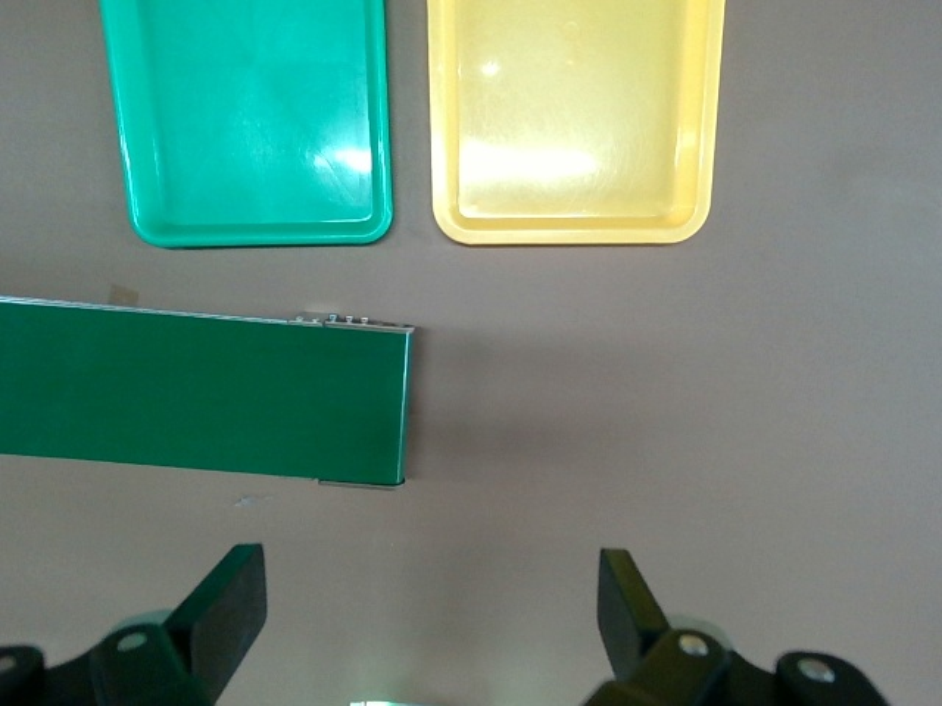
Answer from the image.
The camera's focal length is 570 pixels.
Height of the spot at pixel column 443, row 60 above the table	0.02 m
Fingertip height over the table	0.43 m
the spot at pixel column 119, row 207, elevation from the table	0.00 m
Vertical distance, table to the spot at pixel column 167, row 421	0.07 m
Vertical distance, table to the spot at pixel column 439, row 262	0.00 m
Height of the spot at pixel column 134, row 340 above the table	0.07 m
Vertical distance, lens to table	0.58 m
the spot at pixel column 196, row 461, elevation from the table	0.07 m
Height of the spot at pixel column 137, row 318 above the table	0.07 m
